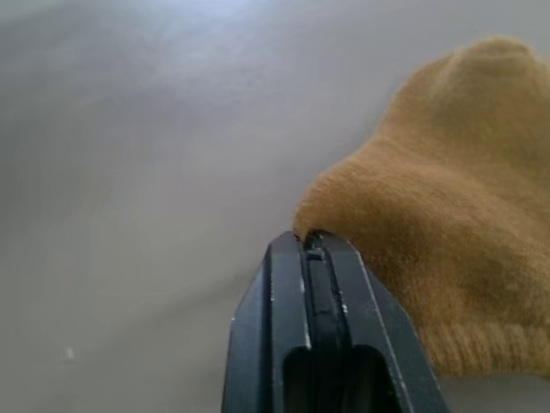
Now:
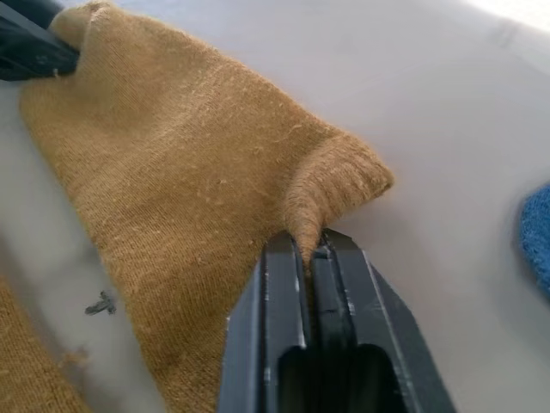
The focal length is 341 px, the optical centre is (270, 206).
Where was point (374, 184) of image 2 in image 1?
moved
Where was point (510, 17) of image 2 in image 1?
out of view
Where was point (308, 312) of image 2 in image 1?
on the gripper
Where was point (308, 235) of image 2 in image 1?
moved
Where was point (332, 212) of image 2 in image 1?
moved
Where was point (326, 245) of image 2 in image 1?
on the gripper
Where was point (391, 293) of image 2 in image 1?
on the gripper
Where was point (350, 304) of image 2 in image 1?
on the gripper
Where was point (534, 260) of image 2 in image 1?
out of view
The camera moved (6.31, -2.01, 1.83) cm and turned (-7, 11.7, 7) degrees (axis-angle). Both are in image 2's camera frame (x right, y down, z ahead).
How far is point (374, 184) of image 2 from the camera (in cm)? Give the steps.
Match in image 1: it moved, so can't triangulate
Depth ≈ 9.5 cm
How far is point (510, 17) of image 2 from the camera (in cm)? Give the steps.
Match in image 1: out of view, so can't triangulate
Depth ≈ 15.8 cm
